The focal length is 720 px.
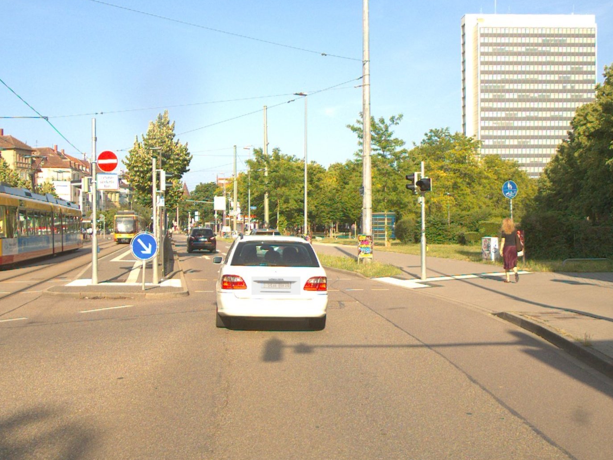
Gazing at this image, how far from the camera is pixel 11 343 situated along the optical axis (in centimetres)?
952

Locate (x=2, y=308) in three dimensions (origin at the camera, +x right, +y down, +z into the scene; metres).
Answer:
(-5.86, 1.44, 13.68)

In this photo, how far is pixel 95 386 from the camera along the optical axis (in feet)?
22.7

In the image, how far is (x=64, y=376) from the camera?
7.43 metres

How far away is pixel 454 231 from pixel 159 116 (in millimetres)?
29033

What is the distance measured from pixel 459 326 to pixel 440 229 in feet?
148

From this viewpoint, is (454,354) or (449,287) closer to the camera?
(454,354)

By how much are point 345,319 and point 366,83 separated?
743 inches

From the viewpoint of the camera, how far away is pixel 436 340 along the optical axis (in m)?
10.2

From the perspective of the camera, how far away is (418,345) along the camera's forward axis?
32.3ft

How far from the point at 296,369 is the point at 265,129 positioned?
5345 cm

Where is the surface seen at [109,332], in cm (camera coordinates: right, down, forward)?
(-293, 146, 1058)

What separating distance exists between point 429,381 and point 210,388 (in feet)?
7.39

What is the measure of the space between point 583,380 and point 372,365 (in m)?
2.24

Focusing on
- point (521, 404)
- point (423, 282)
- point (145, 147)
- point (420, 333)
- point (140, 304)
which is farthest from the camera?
point (145, 147)

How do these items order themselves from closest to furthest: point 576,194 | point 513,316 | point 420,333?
1. point 420,333
2. point 513,316
3. point 576,194

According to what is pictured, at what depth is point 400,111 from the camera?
48437 millimetres

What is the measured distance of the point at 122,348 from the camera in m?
9.17

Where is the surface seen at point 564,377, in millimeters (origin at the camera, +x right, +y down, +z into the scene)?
(2721, 1479, 7649)

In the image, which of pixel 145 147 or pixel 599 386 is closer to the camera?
pixel 599 386

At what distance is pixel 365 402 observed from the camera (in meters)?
6.42

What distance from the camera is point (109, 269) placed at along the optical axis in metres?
24.4

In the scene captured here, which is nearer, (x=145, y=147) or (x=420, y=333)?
(x=420, y=333)
